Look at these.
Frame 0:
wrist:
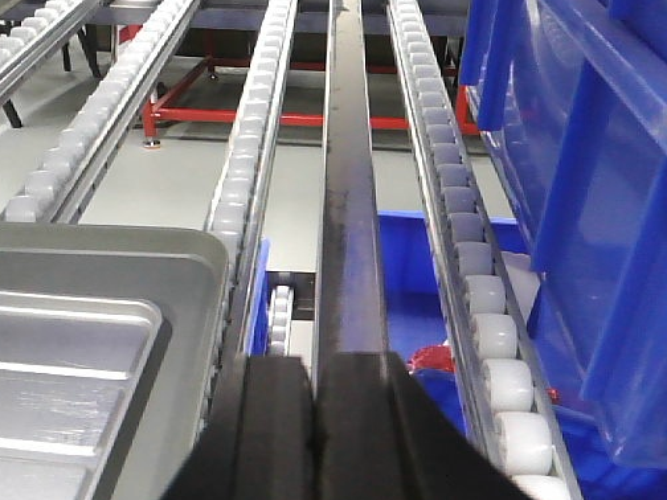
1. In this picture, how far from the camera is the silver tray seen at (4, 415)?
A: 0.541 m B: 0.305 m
B: 0.305 m
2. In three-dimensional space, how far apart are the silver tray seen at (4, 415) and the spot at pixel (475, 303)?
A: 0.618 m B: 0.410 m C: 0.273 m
C: 0.273 m
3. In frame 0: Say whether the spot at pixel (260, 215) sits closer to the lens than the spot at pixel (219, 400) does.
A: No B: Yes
A: No
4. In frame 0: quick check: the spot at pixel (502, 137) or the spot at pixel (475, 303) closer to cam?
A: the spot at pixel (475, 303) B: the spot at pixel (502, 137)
A: the spot at pixel (475, 303)
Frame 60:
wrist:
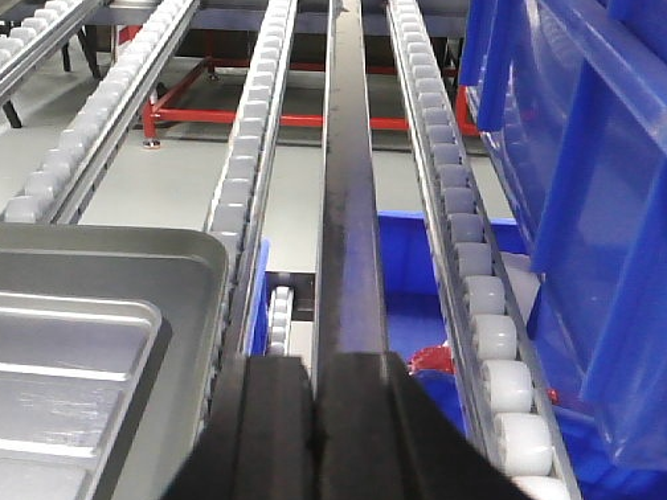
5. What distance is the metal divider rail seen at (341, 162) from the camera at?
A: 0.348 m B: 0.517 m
B: 0.517 m
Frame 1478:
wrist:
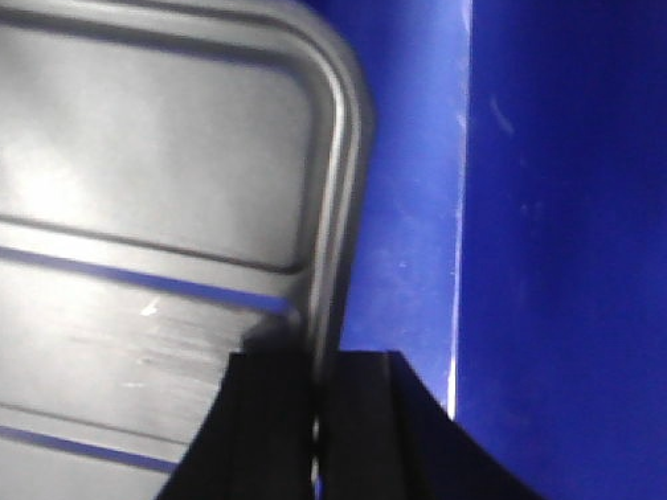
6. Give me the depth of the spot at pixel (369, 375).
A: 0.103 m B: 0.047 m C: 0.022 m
A: 0.103 m
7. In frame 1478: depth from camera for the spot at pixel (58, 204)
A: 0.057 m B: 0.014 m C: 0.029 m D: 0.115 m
D: 0.115 m
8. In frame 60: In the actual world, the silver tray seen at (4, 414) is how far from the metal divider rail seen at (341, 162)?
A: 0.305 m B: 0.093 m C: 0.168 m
A: 0.305 m
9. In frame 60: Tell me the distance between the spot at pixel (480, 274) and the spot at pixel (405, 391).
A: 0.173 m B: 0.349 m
B: 0.349 m
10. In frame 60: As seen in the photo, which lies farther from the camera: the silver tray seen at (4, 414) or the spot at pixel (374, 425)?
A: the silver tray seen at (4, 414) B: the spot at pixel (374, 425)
A: the silver tray seen at (4, 414)
